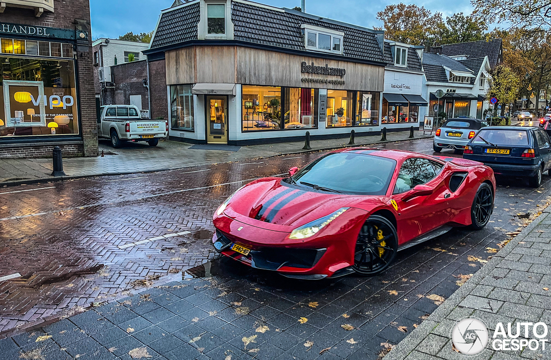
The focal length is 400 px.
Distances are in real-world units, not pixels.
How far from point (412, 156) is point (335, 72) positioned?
2005 cm

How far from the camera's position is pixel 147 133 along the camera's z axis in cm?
1870

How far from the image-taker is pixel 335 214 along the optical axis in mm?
4375

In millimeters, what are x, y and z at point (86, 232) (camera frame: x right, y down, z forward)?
(-3035, 849, 6480)

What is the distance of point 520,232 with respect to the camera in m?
6.16

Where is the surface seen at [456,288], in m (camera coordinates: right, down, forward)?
(1.99, 1.19, 4.44)

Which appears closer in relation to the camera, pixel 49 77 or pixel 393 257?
pixel 393 257

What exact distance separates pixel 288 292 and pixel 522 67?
63496 millimetres

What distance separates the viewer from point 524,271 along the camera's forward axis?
15.1ft

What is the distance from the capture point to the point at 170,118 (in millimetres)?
22703

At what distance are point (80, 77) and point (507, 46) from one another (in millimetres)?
58154

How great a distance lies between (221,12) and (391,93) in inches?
615

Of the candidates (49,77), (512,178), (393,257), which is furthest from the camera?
(49,77)

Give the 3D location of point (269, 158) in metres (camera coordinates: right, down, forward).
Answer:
(-0.24, -0.89, 16.88)

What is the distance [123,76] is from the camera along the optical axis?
26328mm

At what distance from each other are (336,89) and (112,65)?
51.4 feet

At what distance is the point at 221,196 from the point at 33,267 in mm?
4660

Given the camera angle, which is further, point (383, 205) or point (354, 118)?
point (354, 118)

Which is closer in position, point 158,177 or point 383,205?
point 383,205

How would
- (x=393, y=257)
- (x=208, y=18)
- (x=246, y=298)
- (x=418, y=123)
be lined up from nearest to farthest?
(x=246, y=298)
(x=393, y=257)
(x=208, y=18)
(x=418, y=123)

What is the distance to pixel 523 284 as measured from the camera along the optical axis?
427 centimetres

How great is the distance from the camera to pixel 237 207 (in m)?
4.99

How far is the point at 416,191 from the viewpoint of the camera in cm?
522
